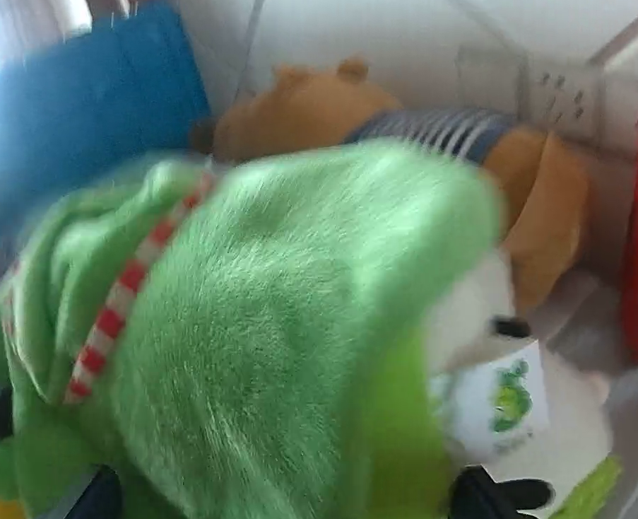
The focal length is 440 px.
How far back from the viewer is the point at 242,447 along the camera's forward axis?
0.08m

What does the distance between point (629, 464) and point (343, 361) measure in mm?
251

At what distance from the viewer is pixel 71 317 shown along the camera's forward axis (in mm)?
106

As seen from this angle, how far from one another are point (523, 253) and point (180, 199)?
0.22 meters

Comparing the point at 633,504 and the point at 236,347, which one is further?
the point at 633,504

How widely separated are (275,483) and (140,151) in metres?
0.51

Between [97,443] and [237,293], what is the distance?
2.54 inches

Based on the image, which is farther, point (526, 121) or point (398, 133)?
point (526, 121)

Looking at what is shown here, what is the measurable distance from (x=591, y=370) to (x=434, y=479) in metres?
0.25

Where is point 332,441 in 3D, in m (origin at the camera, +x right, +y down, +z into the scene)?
(0.003, 0.033, 0.076)

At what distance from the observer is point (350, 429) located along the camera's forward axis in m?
0.08

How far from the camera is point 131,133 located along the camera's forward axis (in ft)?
1.61

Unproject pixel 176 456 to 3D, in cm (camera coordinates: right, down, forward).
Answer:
(-3.2, 4.4, 8.7)

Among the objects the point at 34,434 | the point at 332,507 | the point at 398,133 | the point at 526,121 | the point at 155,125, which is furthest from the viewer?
the point at 155,125

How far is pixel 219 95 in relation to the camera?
865mm

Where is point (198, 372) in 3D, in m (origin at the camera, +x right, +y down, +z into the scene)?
(-0.026, 0.024, 0.090)

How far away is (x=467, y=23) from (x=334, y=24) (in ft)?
0.68

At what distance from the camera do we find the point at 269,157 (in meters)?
0.44

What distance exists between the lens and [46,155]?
1.396 feet

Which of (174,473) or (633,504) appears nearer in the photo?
(174,473)

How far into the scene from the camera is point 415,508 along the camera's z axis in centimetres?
9.3

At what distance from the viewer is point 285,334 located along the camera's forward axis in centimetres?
8.6

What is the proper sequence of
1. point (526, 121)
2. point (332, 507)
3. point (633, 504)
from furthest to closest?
1. point (526, 121)
2. point (633, 504)
3. point (332, 507)
